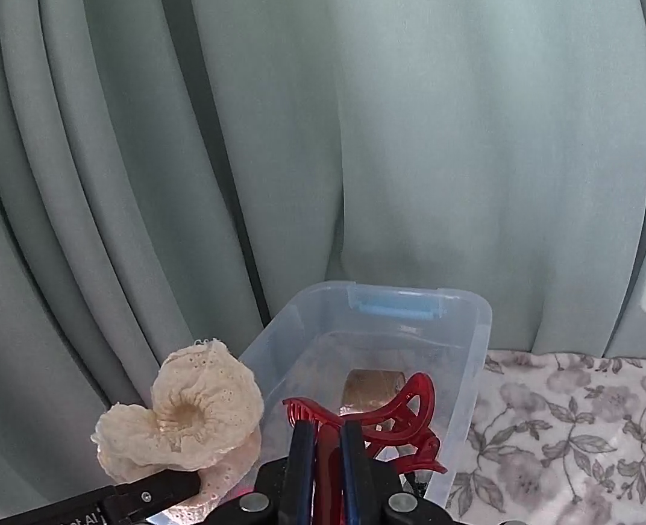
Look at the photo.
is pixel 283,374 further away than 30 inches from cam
No.
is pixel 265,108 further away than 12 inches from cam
Yes.
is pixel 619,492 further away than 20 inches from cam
No.
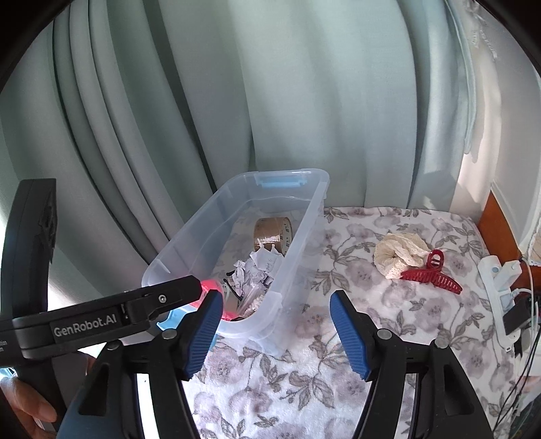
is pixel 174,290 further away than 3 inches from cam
Yes.
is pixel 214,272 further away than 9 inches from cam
Yes.
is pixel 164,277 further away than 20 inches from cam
No.
